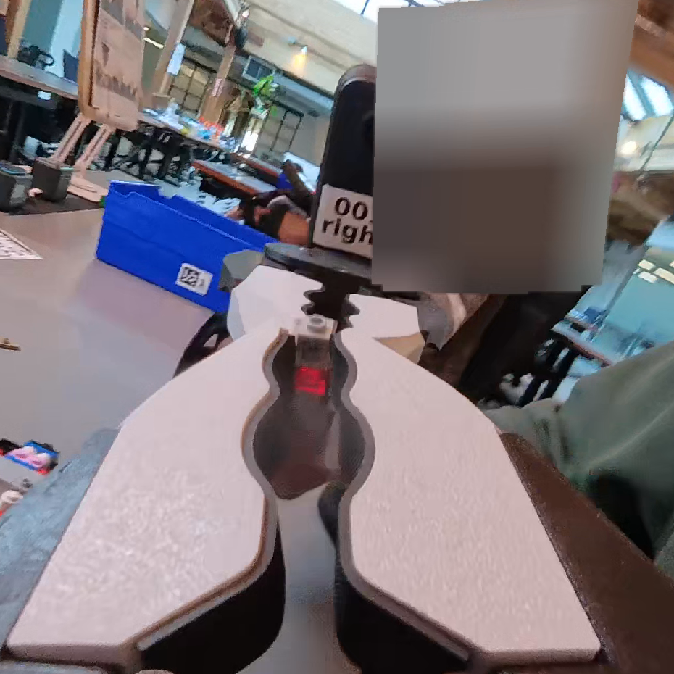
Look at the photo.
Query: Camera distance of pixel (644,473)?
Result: From where the picture was taken, pixel (644,473) is about 32.3 centimeters away.
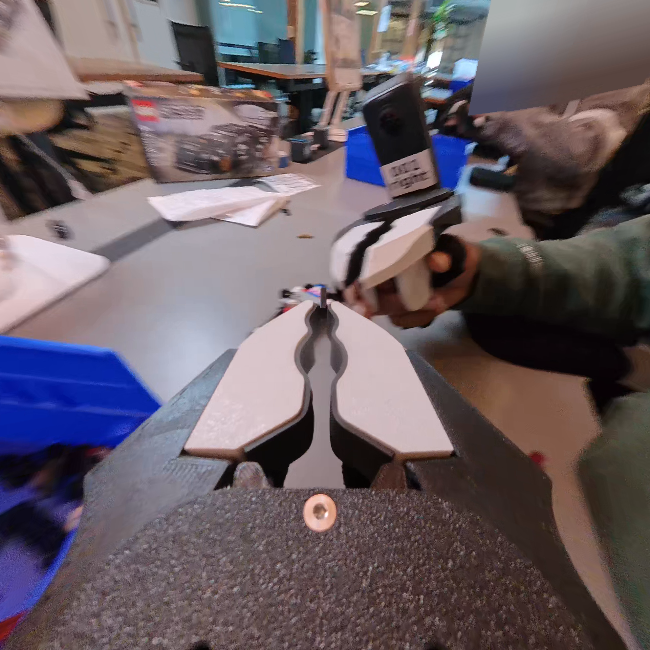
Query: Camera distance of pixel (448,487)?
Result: From where the picture was taken, pixel (448,487) is about 5.7 centimeters away.
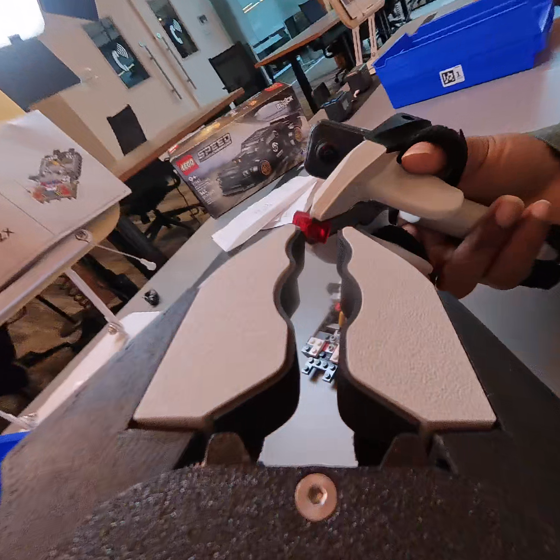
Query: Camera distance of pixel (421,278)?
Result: From where the picture was taken, pixel (421,278) is about 9.5 centimeters away.
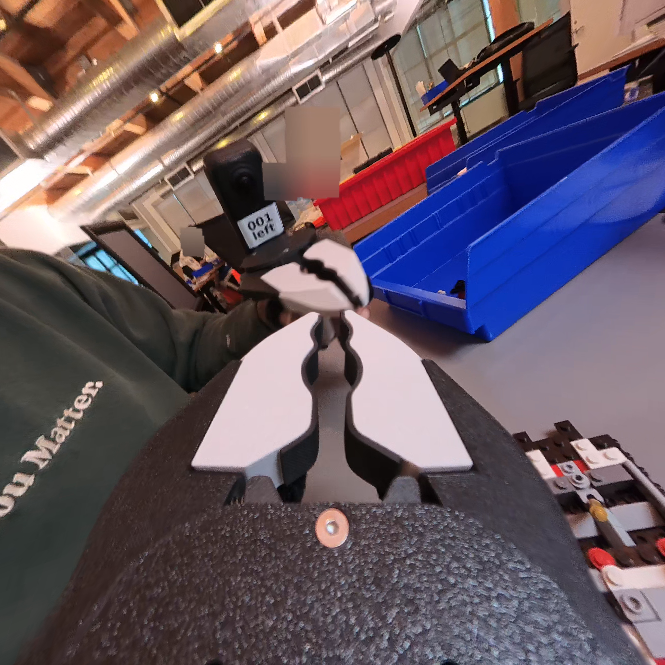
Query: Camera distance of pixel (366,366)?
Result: From where the picture was taken, pixel (366,366) is about 9.3 centimeters away.
